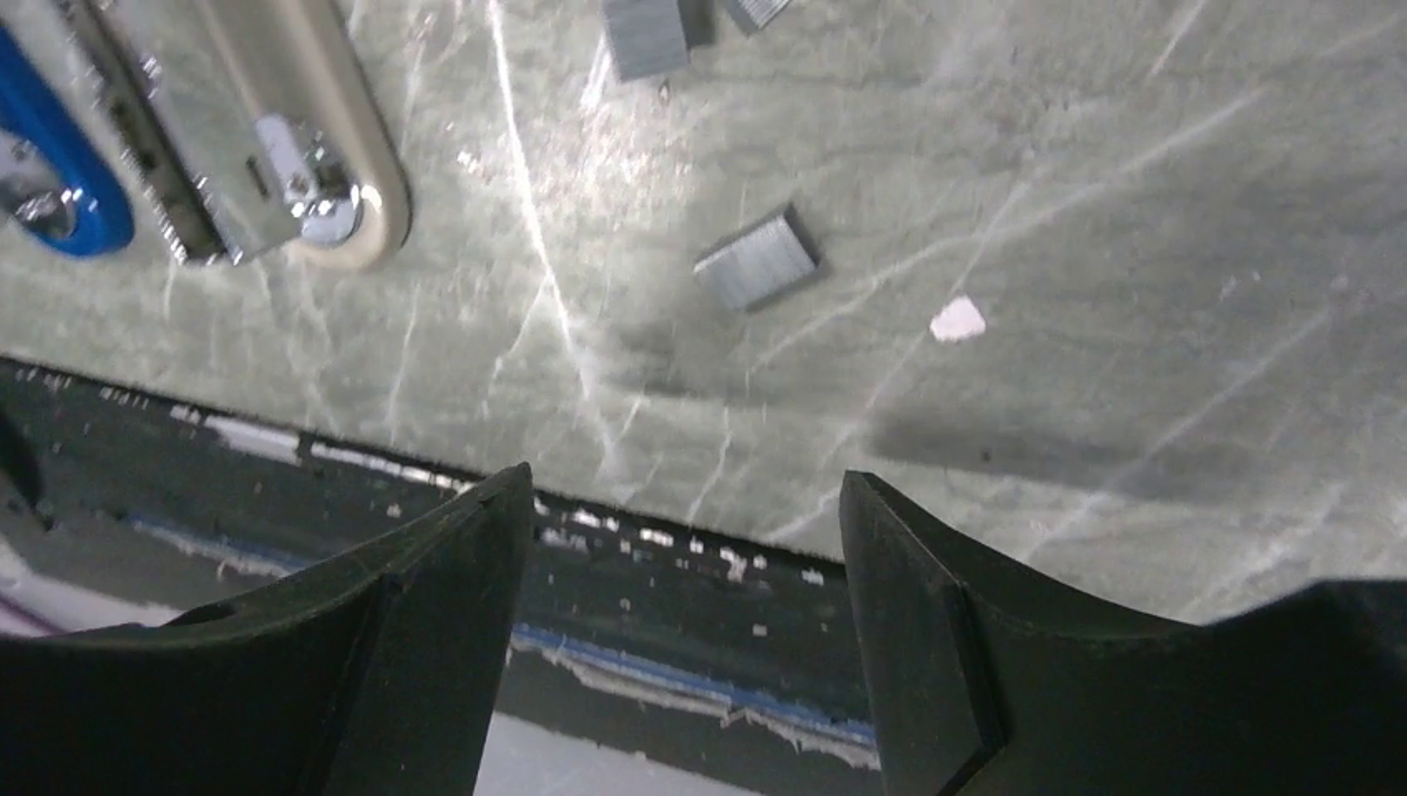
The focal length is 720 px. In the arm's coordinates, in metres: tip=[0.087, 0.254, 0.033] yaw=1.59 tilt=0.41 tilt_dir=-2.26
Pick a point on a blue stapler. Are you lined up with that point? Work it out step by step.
Blue stapler: at (60, 191)
Going straight down, the gripper lands at: (724, 419)
Error right in the picture: about -0.167 m
Error up in the picture: about 0.042 m
Picture right, in the arm's axes = (cos(yaw), sin(yaw)) = (cos(1.59), sin(1.59)) = (-0.019, 1.000)
Picture up, in the arm's axes = (-sin(yaw), cos(yaw)) = (-1.000, -0.019)
Move = error right * picture right + error up * picture up = -0.167 * (-0.019, 1.000) + 0.042 * (-1.000, -0.019) = (-0.039, -0.168) m
Target = tip + move = (0.087, 0.254) + (-0.039, -0.168) = (0.048, 0.086) m
Length of the move = sqrt((-0.039)^2 + (-0.168)^2) = 0.172 m
Lined up (within 0.02 m)? 0.172 >= 0.02, so no
